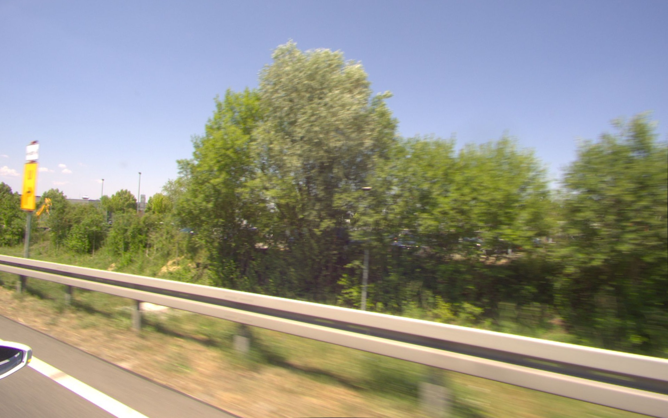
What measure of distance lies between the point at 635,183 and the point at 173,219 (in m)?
24.4

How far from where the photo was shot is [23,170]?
624cm

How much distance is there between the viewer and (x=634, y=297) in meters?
9.98

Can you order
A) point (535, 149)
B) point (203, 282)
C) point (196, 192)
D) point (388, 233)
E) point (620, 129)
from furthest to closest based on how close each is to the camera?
point (203, 282)
point (196, 192)
point (388, 233)
point (535, 149)
point (620, 129)

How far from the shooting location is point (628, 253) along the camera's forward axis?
8437mm

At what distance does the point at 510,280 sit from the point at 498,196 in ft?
17.0

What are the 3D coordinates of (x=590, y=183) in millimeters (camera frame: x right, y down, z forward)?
(6813, -807, 9095)

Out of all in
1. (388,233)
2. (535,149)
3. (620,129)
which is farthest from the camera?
(388,233)

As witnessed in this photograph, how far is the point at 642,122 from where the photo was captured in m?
9.34

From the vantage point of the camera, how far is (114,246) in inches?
1007

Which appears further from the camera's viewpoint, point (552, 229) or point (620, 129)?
point (552, 229)

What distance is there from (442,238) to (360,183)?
182 inches

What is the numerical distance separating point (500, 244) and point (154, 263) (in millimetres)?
20861

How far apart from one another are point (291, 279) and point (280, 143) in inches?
238

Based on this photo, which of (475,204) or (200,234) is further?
(200,234)

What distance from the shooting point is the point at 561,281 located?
11763mm

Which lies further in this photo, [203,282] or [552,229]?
[203,282]

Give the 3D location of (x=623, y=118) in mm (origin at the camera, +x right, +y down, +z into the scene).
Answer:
(8017, -2577, 9456)

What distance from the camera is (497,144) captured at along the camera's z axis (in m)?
12.6

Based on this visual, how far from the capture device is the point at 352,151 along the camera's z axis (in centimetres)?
1347

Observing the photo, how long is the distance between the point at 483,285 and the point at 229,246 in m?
13.8

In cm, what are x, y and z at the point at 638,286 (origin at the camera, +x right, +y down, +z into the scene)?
(909, 204, 1021)

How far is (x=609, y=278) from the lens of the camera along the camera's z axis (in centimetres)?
1113
